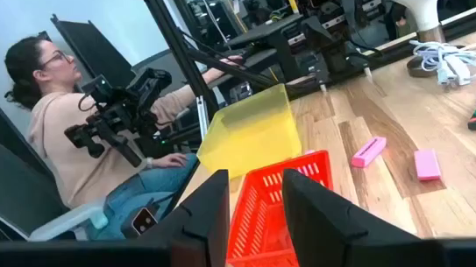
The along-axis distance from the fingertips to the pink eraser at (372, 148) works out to 26 cm.
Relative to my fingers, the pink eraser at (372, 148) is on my right.
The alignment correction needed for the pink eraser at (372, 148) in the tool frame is 18 cm right and 10 cm down.
